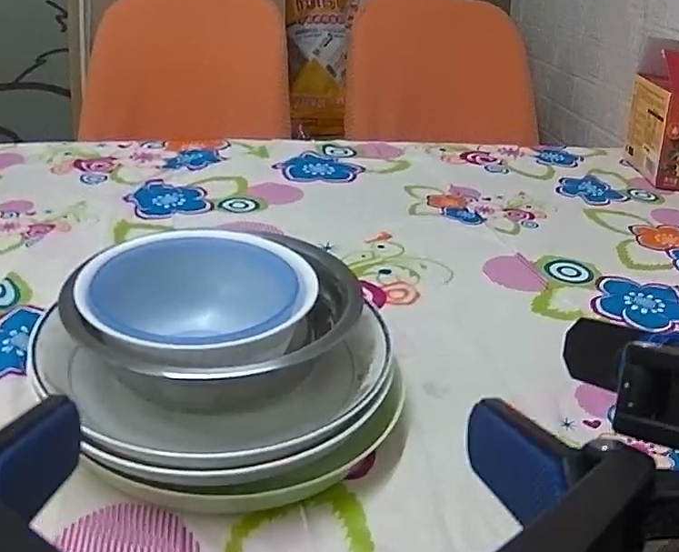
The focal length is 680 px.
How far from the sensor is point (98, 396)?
0.289 metres

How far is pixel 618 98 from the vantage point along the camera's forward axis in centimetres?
119.2

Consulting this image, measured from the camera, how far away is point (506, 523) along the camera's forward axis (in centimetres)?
28.3

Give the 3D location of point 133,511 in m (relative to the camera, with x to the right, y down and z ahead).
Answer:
(-0.087, 0.103, 0.271)

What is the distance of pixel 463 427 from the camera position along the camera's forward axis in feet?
1.123

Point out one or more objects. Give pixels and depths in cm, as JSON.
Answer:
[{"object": "steel bowl", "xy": [325, 328], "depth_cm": 31.8}, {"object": "green plate", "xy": [353, 456], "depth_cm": 28.8}, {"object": "blue bowl", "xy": [194, 294], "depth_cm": 36.7}]

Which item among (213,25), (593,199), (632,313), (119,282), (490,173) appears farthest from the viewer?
(213,25)

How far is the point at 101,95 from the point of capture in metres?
1.115

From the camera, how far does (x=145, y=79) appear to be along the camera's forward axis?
44.12 inches

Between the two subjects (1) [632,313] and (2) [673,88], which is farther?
(2) [673,88]

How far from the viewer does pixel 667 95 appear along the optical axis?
0.680 meters

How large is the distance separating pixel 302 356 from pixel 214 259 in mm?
106

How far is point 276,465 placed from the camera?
0.858 feet

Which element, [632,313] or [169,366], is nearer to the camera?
[169,366]

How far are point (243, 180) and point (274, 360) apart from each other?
0.402m

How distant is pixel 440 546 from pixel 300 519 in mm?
61

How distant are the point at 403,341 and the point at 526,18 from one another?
1.392m

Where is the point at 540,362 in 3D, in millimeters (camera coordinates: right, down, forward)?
(124, 53, 402)
